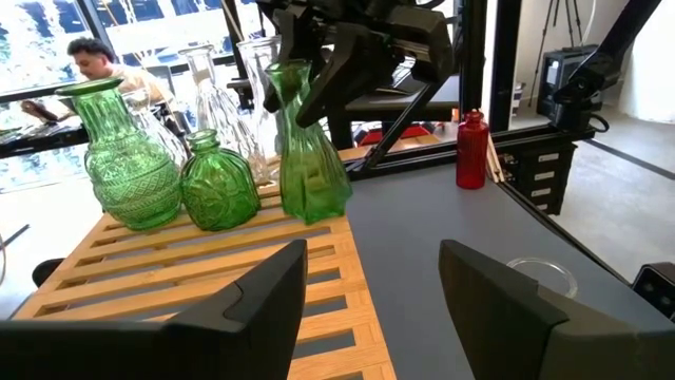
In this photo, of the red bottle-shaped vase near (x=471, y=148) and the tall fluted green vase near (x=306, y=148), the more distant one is the red bottle-shaped vase.
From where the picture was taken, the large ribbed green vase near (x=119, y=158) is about 289 mm away.
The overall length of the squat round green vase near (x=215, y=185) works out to 88 mm.
